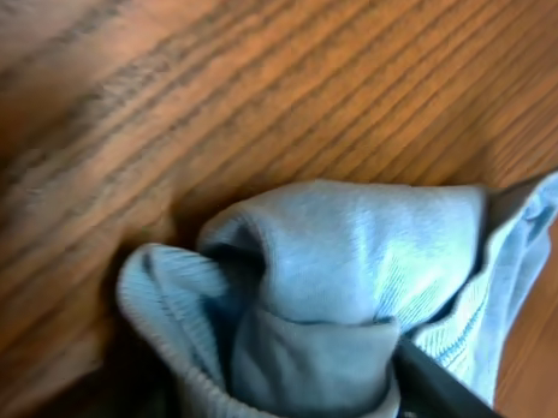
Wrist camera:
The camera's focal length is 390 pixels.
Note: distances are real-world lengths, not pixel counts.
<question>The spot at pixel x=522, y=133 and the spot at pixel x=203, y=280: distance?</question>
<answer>16.7 centimeters.</answer>
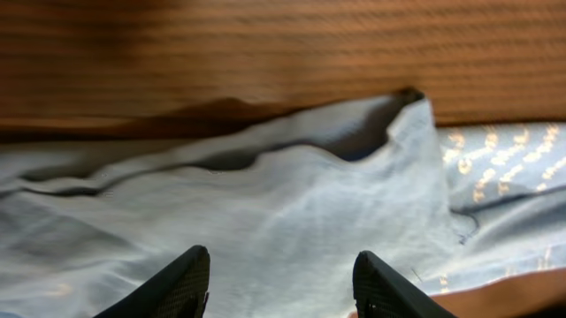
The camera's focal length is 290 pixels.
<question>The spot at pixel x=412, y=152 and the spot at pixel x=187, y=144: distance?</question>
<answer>9.2 centimeters.</answer>
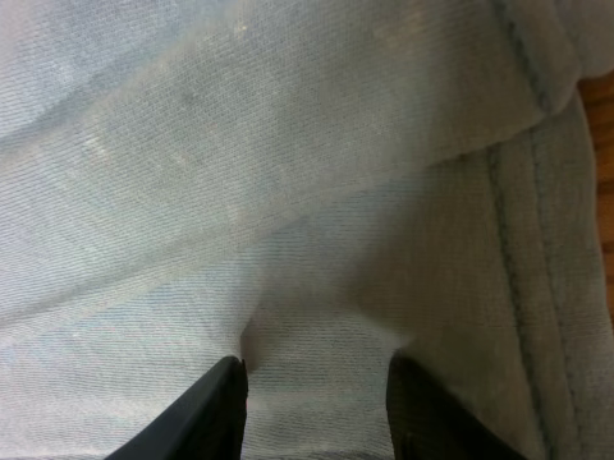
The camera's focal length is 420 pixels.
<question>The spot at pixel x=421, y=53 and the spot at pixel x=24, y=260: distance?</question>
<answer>10.9 centimeters.</answer>
